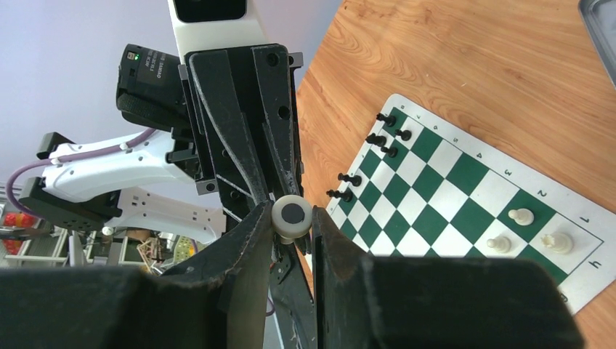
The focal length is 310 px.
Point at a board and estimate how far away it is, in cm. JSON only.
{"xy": [437, 194], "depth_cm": 37.8}
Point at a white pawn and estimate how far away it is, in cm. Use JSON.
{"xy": [522, 216], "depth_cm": 28.6}
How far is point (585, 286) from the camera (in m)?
0.246
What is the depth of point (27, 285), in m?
0.033
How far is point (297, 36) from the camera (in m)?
0.728
